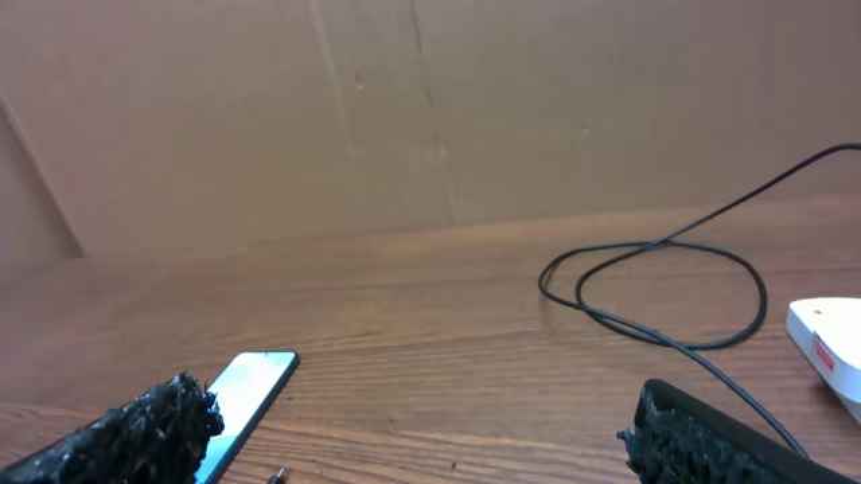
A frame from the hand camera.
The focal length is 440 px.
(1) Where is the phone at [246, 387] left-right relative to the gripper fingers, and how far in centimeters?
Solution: 16.7 cm to the left, approximately.
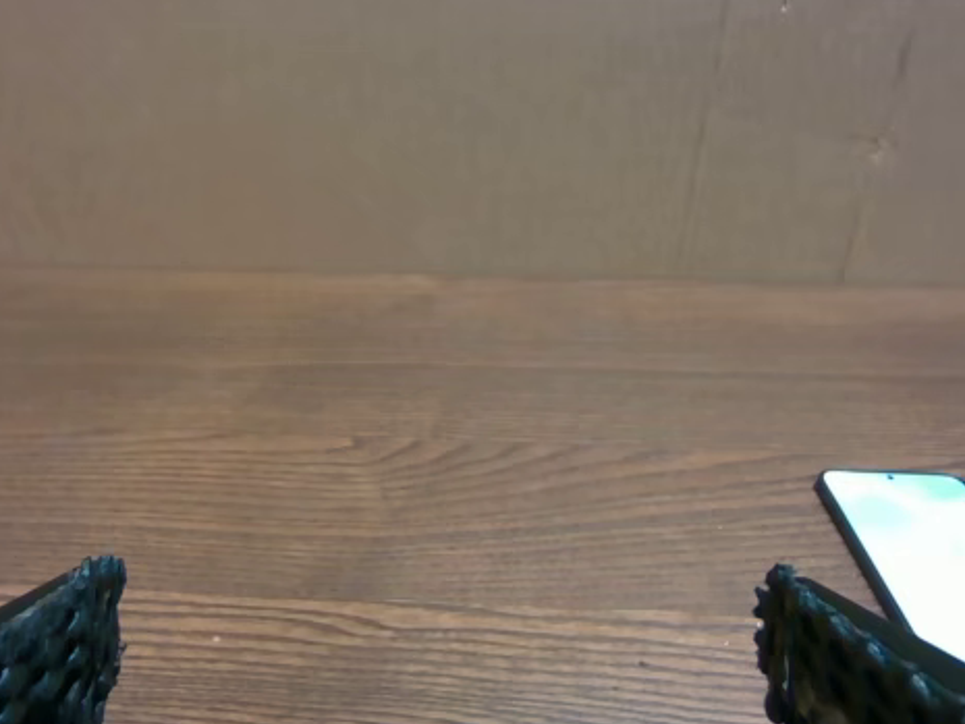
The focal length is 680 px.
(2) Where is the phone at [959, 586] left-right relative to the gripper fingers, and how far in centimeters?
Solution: 22.8 cm to the right, approximately.
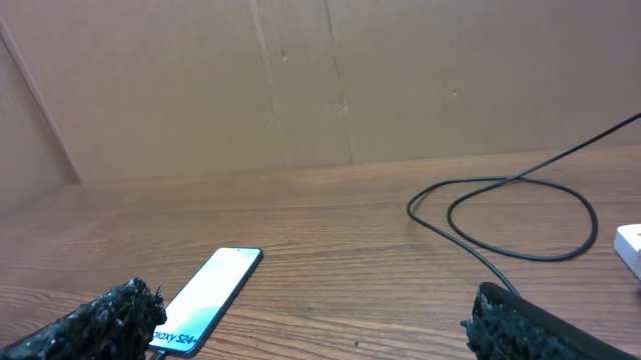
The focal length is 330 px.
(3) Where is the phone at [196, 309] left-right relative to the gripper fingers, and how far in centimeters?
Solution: 13.5 cm to the left, approximately.
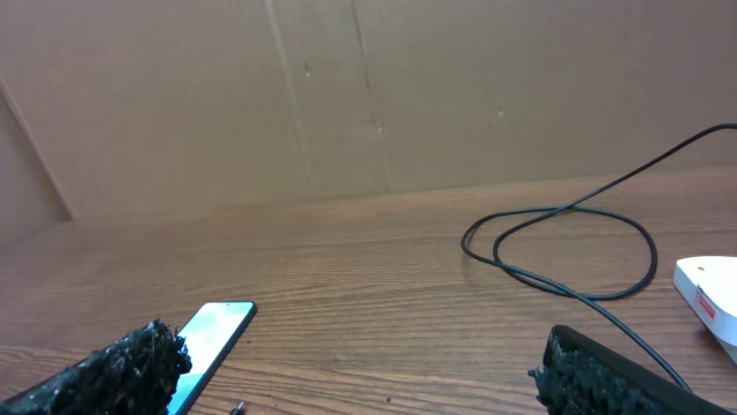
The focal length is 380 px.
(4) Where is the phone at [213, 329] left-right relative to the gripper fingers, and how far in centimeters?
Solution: 16.5 cm to the left, approximately.
